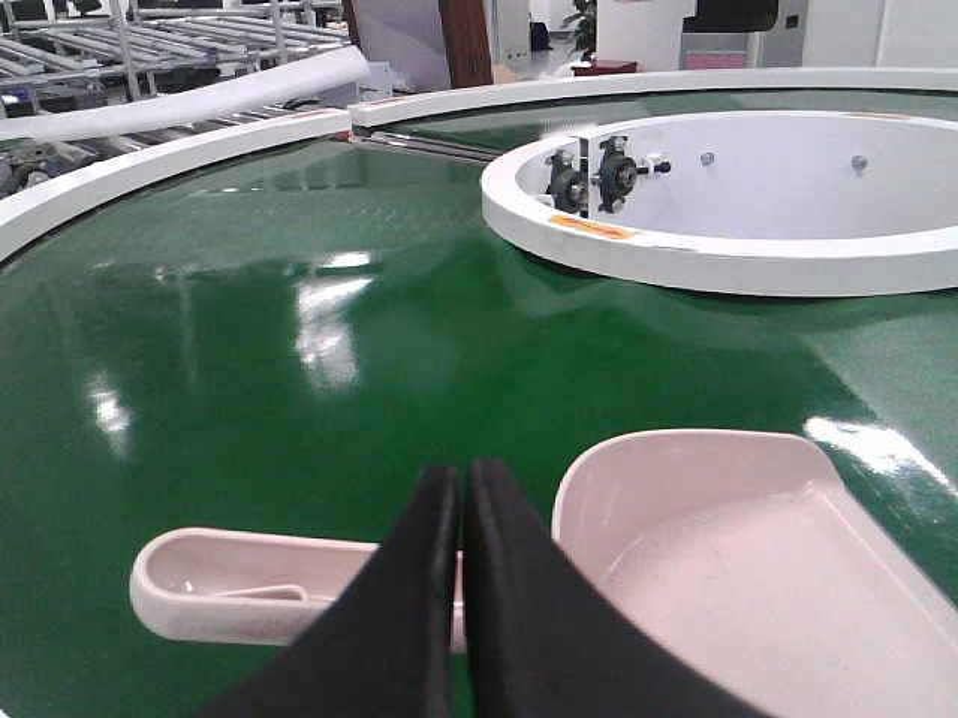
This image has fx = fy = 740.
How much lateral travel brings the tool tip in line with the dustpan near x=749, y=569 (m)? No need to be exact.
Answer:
0.13 metres to the right
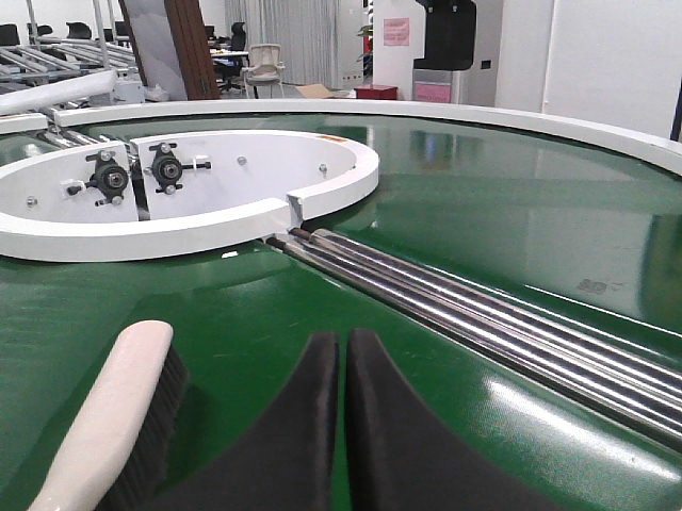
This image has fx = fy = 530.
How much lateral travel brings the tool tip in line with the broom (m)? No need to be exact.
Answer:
0.12 metres to the left
